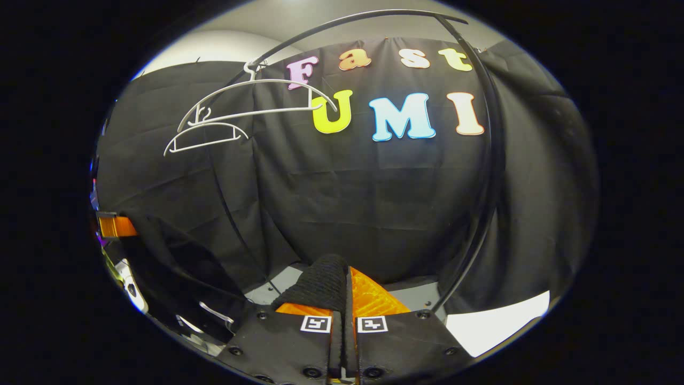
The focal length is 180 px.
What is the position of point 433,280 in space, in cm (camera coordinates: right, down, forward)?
(62.5, 65.9, 93.2)

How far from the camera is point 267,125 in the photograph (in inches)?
40.20

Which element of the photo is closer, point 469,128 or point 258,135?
point 469,128

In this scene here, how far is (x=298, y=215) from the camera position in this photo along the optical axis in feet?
3.731

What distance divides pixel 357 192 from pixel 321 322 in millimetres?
901

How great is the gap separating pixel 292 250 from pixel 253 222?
1.360 feet

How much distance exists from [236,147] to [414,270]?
5.161 ft

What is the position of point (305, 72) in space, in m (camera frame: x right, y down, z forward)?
(-0.267, -1.000, 0.898)

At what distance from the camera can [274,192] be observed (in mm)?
1155

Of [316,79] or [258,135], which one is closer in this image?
[316,79]

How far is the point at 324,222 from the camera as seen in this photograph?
107.1cm

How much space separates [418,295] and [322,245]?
2.526 feet

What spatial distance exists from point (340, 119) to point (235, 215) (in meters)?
1.035

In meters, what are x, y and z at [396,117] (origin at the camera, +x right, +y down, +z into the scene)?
(0.280, -0.466, 0.781)

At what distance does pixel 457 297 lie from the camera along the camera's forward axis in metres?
0.703

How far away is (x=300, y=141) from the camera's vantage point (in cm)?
102.9

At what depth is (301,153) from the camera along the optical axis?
104.3cm

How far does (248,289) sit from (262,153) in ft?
4.076

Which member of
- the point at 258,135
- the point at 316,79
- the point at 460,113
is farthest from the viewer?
the point at 258,135

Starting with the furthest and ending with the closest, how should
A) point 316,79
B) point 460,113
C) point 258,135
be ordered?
point 258,135 → point 316,79 → point 460,113

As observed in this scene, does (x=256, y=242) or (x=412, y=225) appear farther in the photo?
(x=256, y=242)

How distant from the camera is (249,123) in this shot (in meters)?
1.024

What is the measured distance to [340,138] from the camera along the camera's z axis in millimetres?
929
